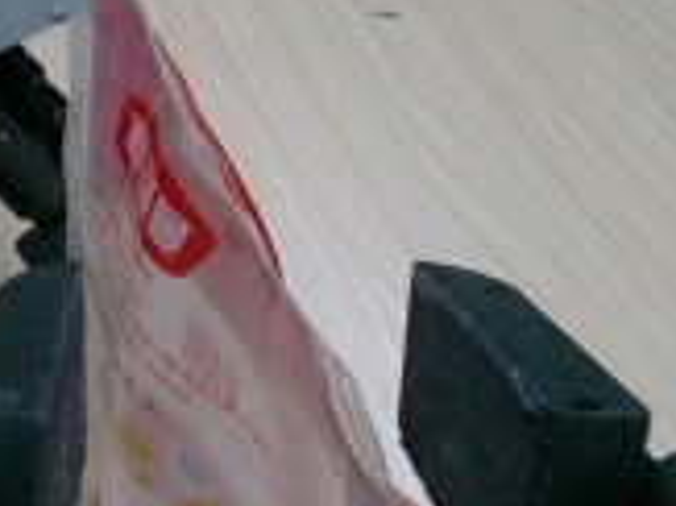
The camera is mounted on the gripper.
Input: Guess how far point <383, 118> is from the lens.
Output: 17.1 in.
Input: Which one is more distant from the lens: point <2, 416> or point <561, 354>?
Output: Point <561, 354>.
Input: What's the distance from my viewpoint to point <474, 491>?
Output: 3.5 in.
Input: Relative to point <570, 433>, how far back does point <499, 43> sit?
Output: 16.2 in.
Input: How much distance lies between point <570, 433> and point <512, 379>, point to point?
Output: 0.3 in.
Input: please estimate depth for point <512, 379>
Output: 3.2 in.
